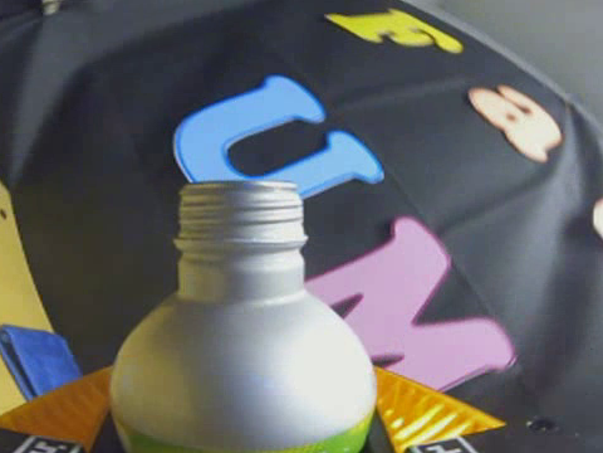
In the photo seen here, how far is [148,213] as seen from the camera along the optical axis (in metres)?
0.577

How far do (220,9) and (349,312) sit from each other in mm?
625

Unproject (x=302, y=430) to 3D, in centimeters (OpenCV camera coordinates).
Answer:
(0.1, 4.3, 6.6)

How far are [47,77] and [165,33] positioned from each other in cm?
22.4

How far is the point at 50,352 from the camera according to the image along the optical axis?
1.332 feet

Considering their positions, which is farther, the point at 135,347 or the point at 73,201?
the point at 73,201

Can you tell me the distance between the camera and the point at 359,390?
0.253 feet

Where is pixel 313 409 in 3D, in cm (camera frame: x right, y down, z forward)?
(0.3, 3.9, 6.8)

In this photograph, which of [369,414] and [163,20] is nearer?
[369,414]

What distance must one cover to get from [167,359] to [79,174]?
611mm

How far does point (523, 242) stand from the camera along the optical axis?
0.637 metres

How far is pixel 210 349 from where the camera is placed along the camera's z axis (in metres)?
0.068

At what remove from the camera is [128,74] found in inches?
22.70

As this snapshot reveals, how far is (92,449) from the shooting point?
6.5cm

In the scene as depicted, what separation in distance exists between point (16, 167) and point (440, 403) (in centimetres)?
70.7

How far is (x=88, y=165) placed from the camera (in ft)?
1.864

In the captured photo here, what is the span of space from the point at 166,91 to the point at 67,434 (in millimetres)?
633

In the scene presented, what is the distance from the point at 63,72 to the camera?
54.0 centimetres

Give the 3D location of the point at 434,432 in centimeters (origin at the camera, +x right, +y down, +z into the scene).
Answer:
(3.3, 5.4, 7.9)

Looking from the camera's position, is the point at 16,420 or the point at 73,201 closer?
the point at 16,420

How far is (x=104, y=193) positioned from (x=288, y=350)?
1.948 ft
